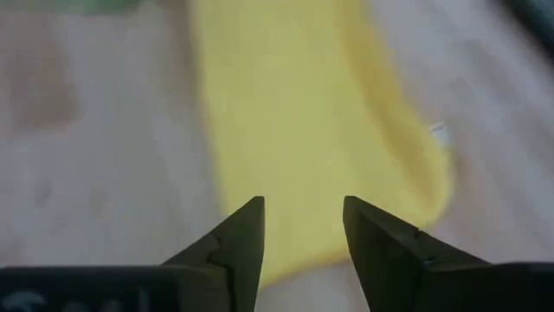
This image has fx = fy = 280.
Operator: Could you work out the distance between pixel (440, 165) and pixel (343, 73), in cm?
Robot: Roughly 12.1 cm in a straight line.
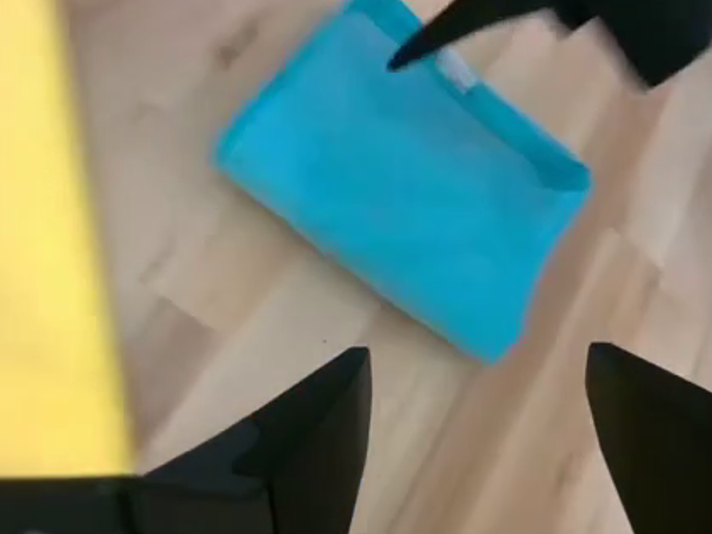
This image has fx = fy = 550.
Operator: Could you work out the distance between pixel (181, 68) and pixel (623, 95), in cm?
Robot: Roughly 26.8 cm in a straight line.
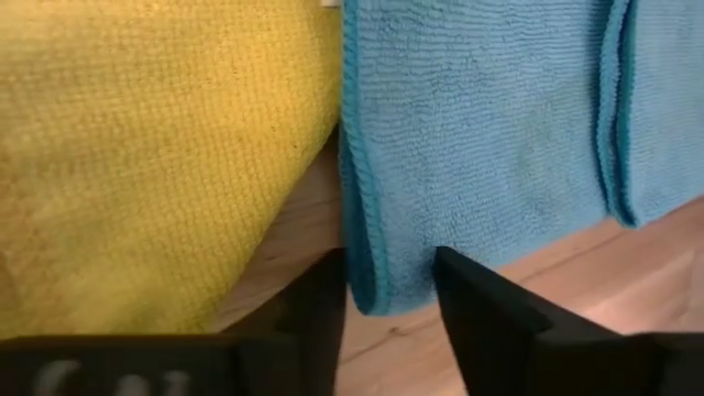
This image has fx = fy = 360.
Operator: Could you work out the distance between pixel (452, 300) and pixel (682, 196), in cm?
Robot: Roughly 17.5 cm in a straight line.
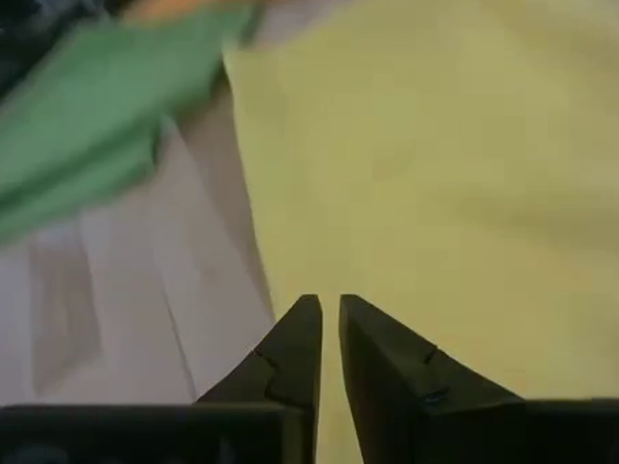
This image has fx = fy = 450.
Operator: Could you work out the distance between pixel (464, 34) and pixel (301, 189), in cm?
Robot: Roughly 11.9 cm in a straight line.
